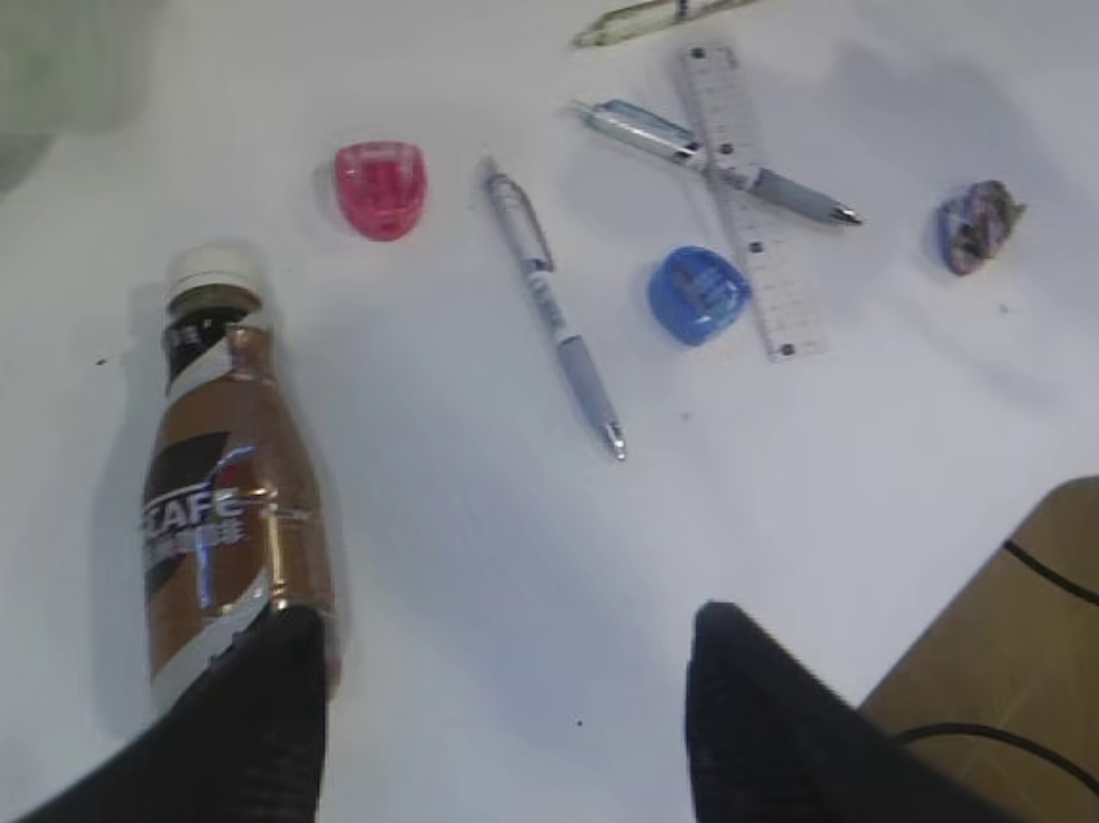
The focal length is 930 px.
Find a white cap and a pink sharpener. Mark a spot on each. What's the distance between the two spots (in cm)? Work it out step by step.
White cap: pixel (213, 265), depth: about 33.6 cm
Pink sharpener: pixel (379, 175), depth: about 38.8 cm
Offset across the image: about 7.0 cm
Depth offset = 38.8 - 33.6 = 5.2 cm
Straight-line distance = sqrt(offset across the image^2 + depth offset^2) = sqrt(7.0^2 + 5.2^2) = 8.7 cm
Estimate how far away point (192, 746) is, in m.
0.084
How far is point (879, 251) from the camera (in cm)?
44.8
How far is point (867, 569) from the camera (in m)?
0.390
